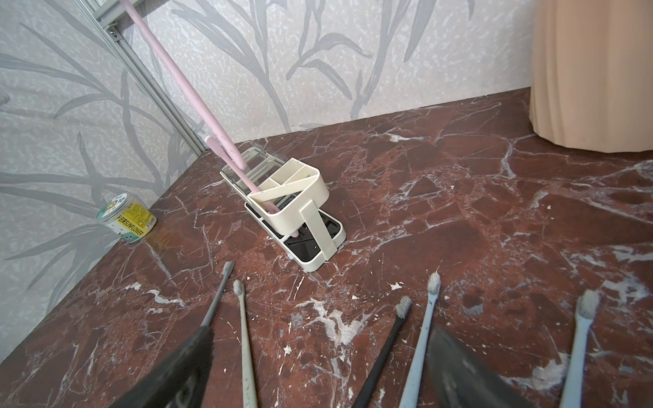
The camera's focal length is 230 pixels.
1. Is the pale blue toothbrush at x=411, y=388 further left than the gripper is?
no
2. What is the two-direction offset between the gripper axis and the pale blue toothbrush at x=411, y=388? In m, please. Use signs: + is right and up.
0.080, -0.134
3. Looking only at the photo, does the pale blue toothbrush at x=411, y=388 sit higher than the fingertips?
no
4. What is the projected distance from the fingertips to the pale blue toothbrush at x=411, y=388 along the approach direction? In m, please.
0.050
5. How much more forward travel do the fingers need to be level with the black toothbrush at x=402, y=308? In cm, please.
10.5
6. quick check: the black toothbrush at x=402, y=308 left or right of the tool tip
right
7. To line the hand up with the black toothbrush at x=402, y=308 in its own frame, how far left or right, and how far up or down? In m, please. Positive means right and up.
0.085, -0.105
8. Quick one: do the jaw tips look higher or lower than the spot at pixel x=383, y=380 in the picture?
higher
